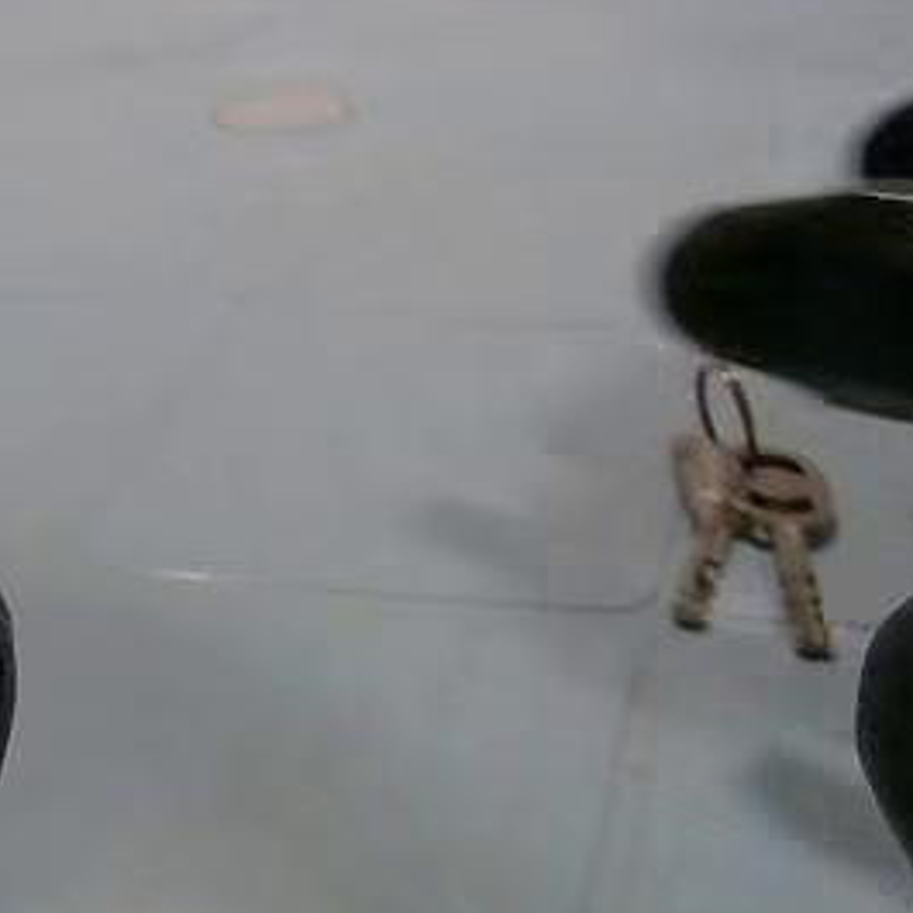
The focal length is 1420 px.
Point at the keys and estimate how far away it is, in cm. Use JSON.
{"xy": [749, 525], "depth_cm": 24.1}
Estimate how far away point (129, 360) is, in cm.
31.5
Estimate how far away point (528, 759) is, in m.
0.20
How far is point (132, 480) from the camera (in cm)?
26.9
